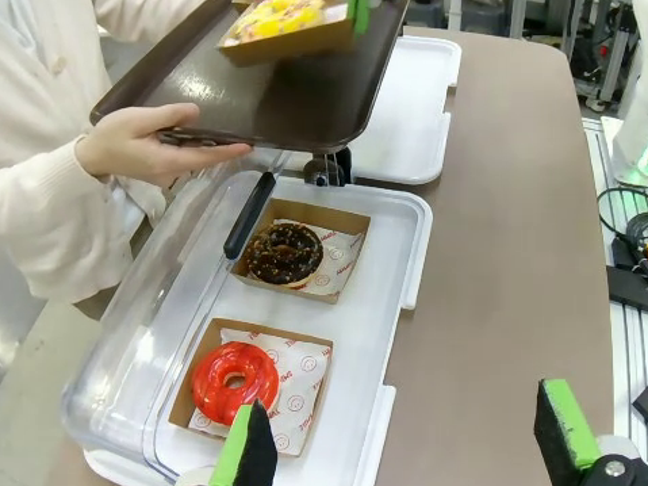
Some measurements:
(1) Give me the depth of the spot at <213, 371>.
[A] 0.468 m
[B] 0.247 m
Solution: [A] 0.468 m
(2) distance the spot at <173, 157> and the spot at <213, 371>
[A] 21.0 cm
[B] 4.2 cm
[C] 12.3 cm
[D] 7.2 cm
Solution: [A] 21.0 cm
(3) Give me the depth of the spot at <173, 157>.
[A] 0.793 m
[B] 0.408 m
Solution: [B] 0.408 m
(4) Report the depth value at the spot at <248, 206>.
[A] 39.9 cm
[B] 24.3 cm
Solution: [A] 39.9 cm
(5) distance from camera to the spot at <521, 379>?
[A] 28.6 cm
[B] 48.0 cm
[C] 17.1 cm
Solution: [B] 48.0 cm
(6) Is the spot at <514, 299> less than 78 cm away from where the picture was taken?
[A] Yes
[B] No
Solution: [A] Yes
